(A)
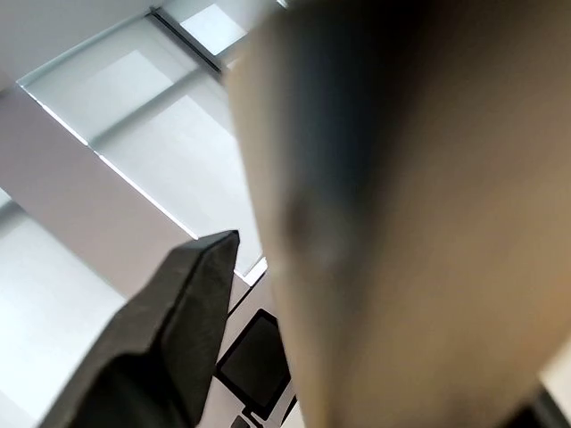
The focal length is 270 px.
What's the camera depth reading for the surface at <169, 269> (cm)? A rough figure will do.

Roughly 7 cm from the viewpoint.

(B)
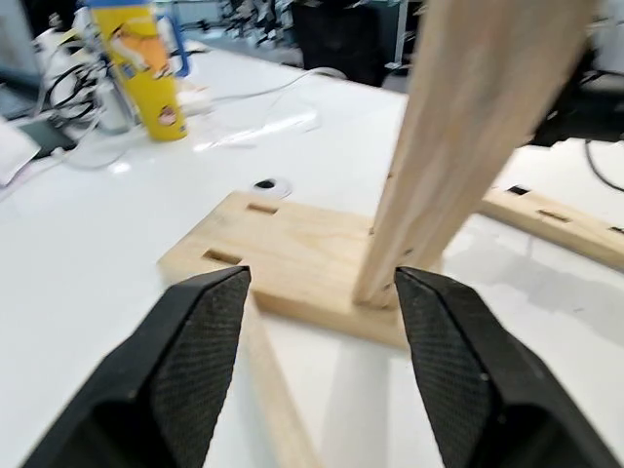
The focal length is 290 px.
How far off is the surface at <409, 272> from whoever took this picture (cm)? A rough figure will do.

Its depth is about 9 cm.

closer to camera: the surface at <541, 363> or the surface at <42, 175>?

It's the surface at <541, 363>.

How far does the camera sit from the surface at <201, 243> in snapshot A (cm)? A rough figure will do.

8 cm or so.

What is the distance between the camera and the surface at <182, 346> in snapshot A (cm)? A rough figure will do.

Estimated at 6 cm.

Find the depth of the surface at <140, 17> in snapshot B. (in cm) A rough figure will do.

Maybe 42 cm.

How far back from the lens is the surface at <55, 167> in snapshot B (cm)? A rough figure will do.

Somewhere near 46 cm.

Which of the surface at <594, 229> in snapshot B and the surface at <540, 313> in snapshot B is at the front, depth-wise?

The surface at <540, 313> in snapshot B is closer.

